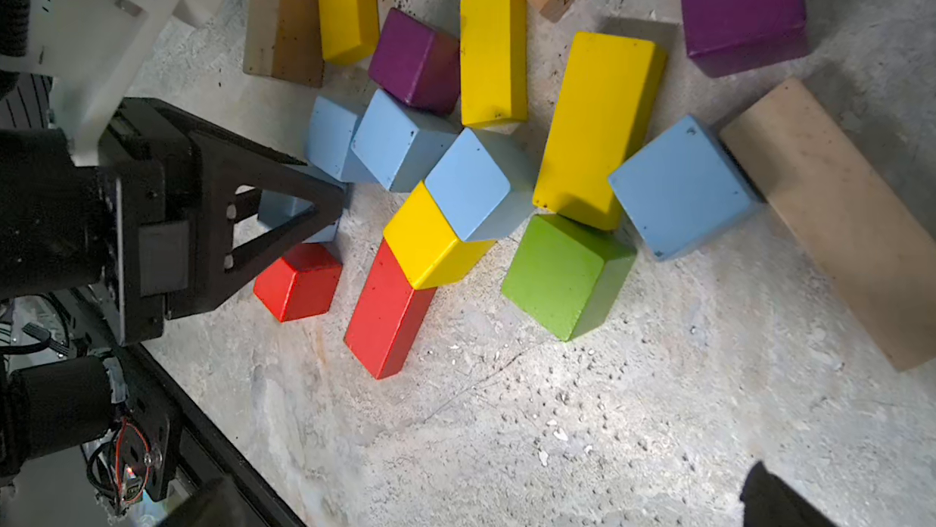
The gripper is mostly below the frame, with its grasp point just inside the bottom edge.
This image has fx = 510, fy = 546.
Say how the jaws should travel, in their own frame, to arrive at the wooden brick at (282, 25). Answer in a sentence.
You'd move 10 cm left, 5 cm up and 21 cm forward.

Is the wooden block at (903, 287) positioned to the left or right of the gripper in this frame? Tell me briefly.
Right for the wooden block at (903, 287).

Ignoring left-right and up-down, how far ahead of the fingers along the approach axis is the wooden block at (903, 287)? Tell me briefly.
5 cm.

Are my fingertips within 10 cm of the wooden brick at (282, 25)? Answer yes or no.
No

